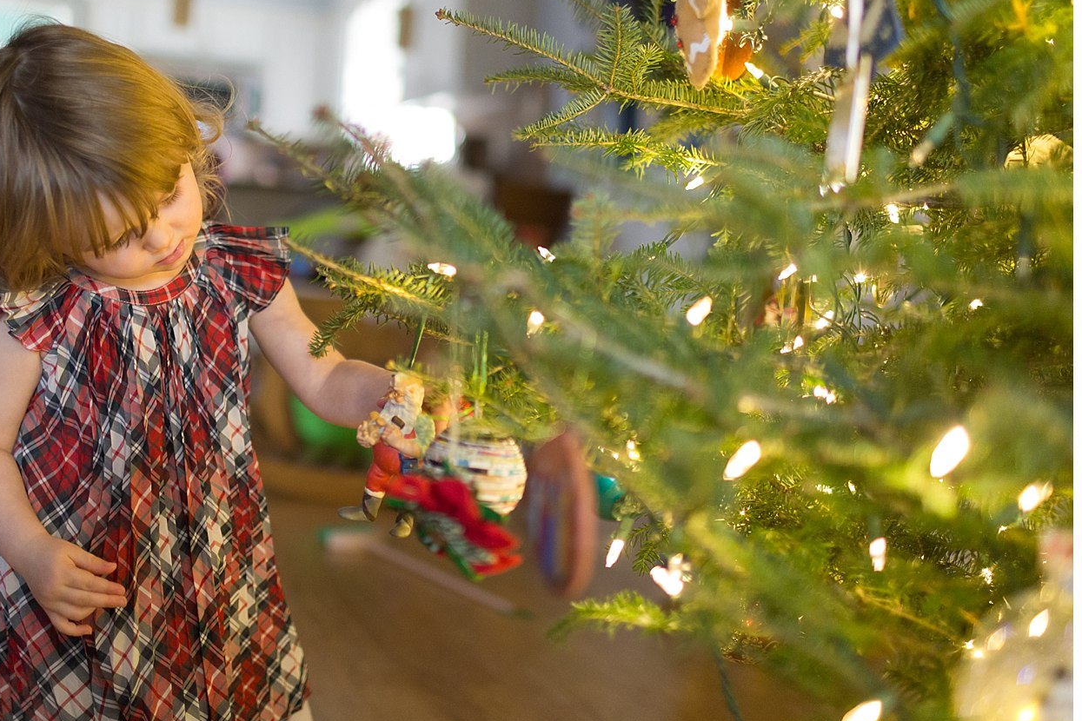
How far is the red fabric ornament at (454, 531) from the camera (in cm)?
76.0
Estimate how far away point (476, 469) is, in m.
0.637
